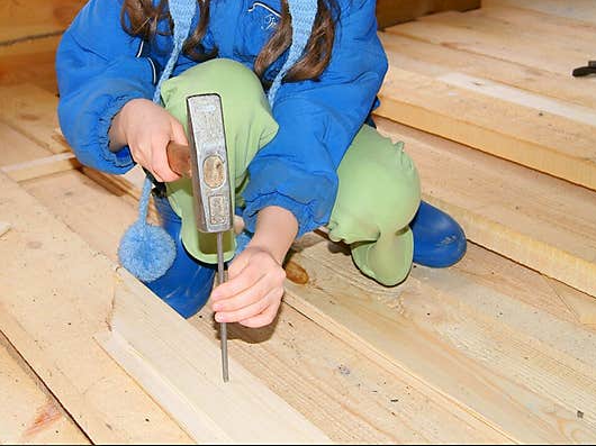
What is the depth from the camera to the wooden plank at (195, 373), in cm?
139.0
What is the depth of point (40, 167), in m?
2.320
